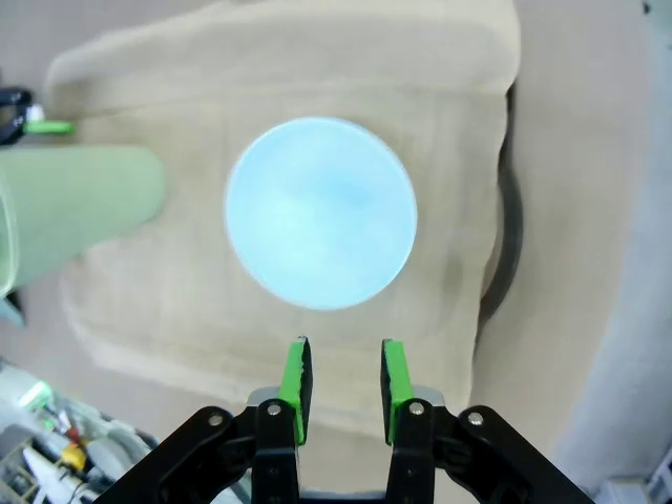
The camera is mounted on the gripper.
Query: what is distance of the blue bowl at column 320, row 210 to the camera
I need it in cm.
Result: 21.8 cm
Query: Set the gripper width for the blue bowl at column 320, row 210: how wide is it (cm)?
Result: 11.5 cm
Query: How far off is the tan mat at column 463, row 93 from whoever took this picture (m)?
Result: 0.220 m
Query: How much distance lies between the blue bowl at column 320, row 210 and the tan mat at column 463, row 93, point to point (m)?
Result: 0.119 m
